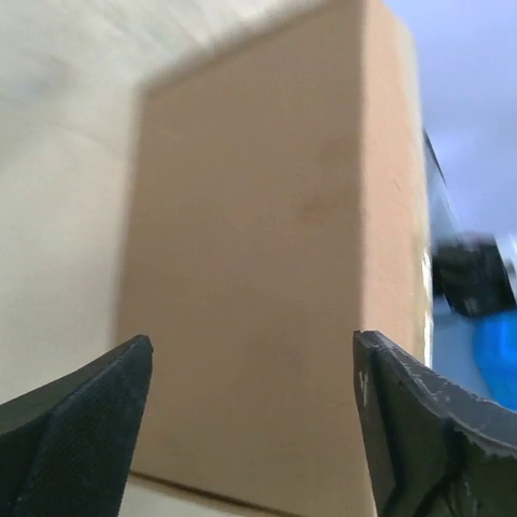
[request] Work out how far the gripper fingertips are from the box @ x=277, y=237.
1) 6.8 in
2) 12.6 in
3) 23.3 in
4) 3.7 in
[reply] 4) 3.7 in
